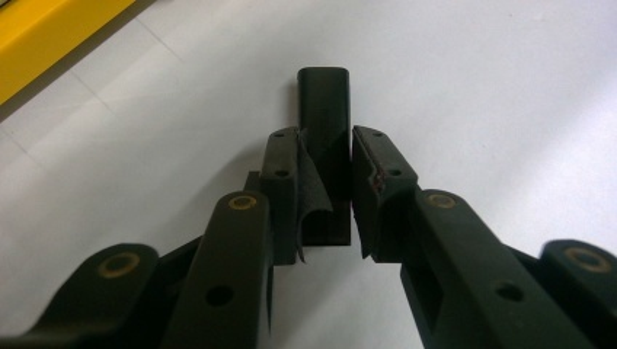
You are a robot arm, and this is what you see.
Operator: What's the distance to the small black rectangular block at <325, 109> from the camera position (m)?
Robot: About 0.101 m
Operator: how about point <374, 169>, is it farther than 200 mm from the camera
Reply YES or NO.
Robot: NO
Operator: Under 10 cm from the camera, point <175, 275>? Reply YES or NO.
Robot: YES
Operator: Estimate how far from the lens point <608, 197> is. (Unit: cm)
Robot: About 12.4 cm
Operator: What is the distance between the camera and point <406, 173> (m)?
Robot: About 0.078 m
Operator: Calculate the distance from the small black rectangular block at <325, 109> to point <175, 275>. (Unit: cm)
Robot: About 6.4 cm
